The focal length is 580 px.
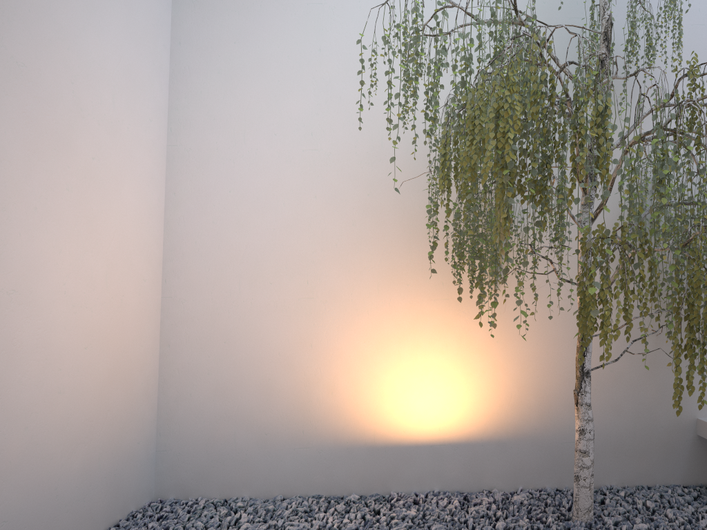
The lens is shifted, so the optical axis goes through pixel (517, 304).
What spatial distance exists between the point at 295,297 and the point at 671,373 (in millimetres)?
2335

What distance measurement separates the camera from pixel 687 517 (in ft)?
9.80

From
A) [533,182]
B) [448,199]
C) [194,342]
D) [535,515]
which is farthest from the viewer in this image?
[194,342]

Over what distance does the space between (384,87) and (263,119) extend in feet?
2.38

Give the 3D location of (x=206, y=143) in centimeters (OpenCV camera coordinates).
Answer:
(-182, -94, 337)

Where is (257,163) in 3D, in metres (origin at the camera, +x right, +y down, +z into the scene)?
(-1.54, -0.82, 3.40)

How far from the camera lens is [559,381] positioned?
11.7ft

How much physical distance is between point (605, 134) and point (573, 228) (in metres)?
1.56

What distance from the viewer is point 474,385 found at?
11.5 ft

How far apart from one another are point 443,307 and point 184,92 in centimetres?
196

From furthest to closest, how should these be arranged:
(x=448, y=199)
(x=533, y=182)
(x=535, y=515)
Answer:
(x=535, y=515) → (x=448, y=199) → (x=533, y=182)

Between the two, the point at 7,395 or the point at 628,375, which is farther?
the point at 628,375

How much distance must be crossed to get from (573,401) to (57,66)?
3020mm

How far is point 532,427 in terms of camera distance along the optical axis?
353cm

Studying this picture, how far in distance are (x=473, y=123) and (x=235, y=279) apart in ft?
6.63

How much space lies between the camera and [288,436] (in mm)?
3384

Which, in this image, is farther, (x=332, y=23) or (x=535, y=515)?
(x=332, y=23)

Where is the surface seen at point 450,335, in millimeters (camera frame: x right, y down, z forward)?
(-396, 185, 3493)

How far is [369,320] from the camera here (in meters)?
3.45

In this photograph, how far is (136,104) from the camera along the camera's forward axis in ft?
9.94

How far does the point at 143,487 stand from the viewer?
318 cm

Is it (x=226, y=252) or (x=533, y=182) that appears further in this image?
(x=226, y=252)

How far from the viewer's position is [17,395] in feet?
7.39
